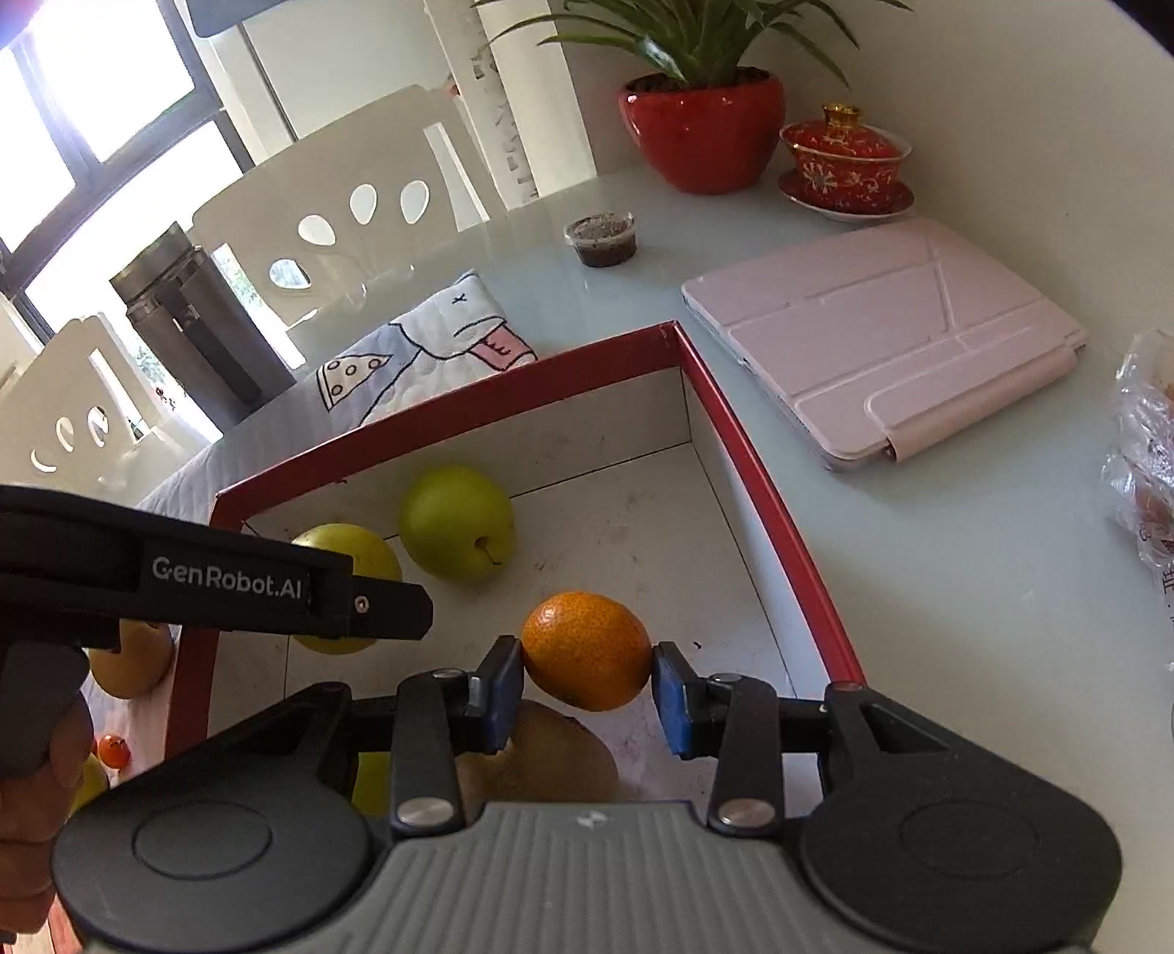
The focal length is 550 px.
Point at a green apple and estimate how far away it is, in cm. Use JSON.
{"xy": [454, 514], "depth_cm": 20.4}
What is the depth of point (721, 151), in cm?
39.0
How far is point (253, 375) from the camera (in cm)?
34.6
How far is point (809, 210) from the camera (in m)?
0.39
